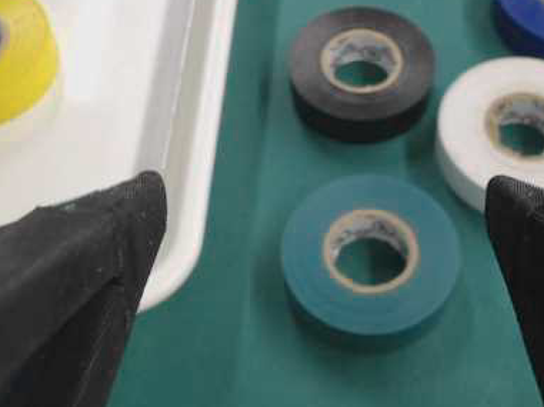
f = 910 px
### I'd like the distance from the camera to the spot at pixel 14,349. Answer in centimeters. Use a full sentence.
The camera is separated from the spot at pixel 14,349 by 10.9 cm.

